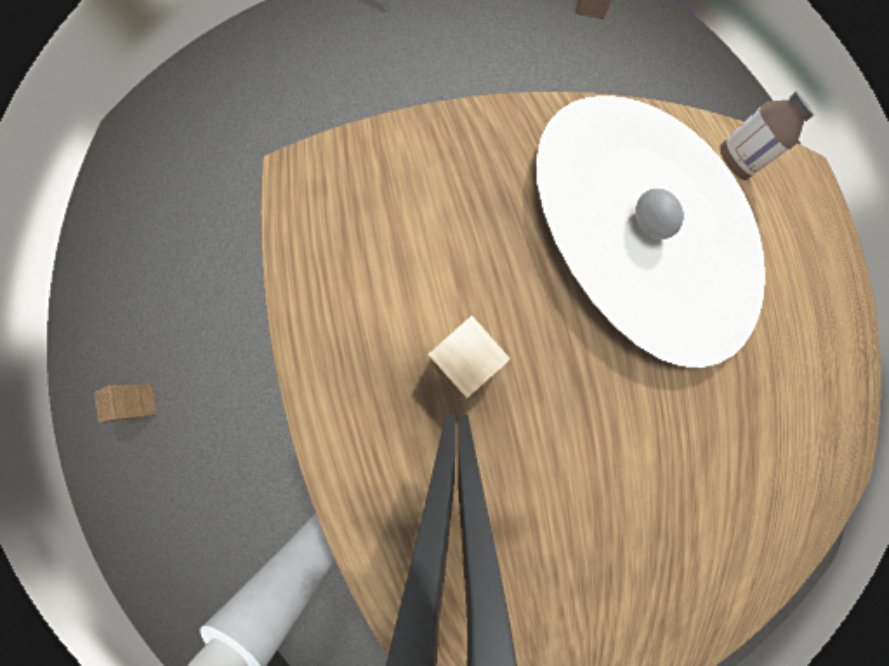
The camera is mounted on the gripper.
Prompt: I'm aiming for the plate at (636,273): left or right from here?
Response: right

Prompt: In the wrist view, how should the gripper be shifted to sit in line with pixel (448,186)?
Response: left: 0.7 centimeters, up: 9.9 centimeters

Prompt: If I want the fingers aimed exactly at the block, how do I shift them without going forward?
Response: right: 0.7 centimeters, up: 1.2 centimeters

Prompt: Compute the distance between the fingertips and the ball.
Response: around 19.5 centimeters

Prompt: Relative to my fingertips, how far to the side is pixel (596,292)?
Response: right: 8.9 centimeters

Prompt: Could you work out how far sideways the hand has to go to line up with pixel (412,346)?
Response: left: 2.9 centimeters

Prompt: I need the approach-axis distance from the fingertips to the block.
Response: around 4.5 centimeters

Prompt: In the direction the gripper is pointing, how far off is pixel (412,346)?
Response: around 7.5 centimeters

